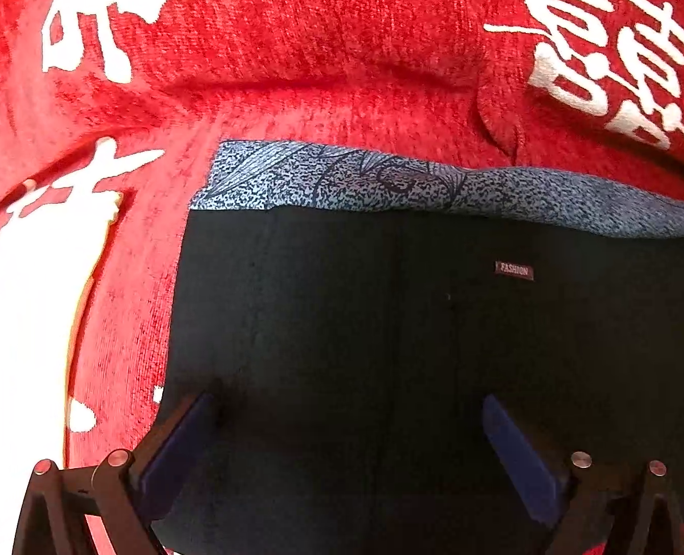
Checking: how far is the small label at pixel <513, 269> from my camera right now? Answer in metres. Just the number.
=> 0.119
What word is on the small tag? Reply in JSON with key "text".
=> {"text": "FASHION"}
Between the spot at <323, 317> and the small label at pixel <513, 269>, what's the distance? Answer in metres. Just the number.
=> 0.082
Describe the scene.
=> A dark garment or piece of fabric with a patterned blue-grey band along its top edge lies on a fuzzy red blanket with white lettering. A small tag is attached to the dark fabric. Two gripper fingers with dark blue pads reach in from the lower corners.
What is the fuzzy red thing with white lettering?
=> A plush blanket
